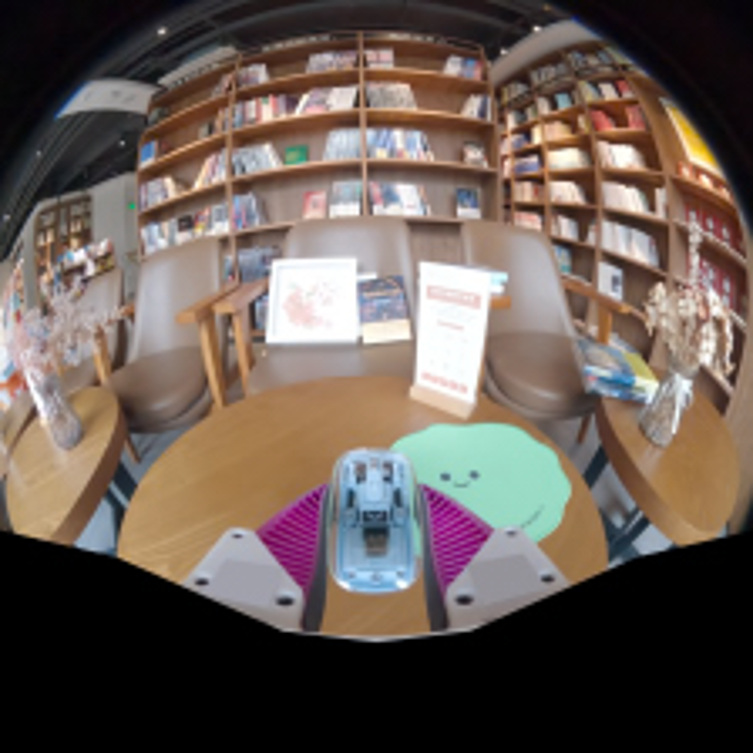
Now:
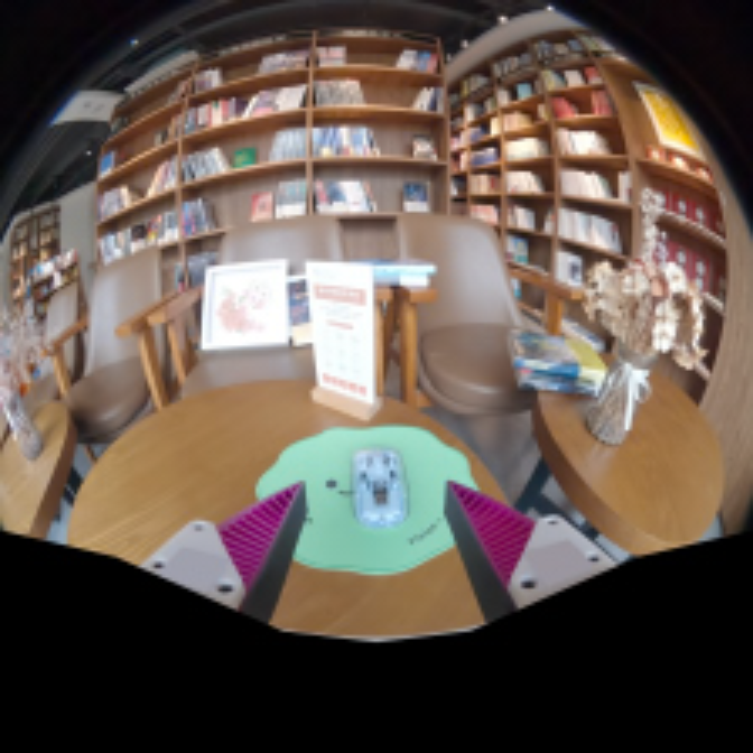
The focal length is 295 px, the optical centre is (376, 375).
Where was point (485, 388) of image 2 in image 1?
[549, 393]
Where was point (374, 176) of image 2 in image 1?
[427, 180]
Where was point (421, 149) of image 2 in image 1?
[473, 156]
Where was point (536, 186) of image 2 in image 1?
[579, 197]
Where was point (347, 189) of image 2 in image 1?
[402, 192]
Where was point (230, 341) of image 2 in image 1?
[296, 335]
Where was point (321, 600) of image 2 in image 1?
hidden
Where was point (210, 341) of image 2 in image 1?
[275, 334]
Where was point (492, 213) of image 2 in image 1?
[536, 221]
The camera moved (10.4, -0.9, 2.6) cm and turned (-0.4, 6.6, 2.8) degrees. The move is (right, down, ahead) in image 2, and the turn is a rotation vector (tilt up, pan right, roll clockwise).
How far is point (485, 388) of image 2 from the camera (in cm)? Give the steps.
Match in image 1: (549, 393)
Lens distortion: too large to triangulate
Depth by eye ≈ 68.7 cm
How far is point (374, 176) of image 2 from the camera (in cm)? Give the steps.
Match in image 1: (427, 180)
Lens distortion: too large to triangulate
Depth by eye ≈ 172.2 cm
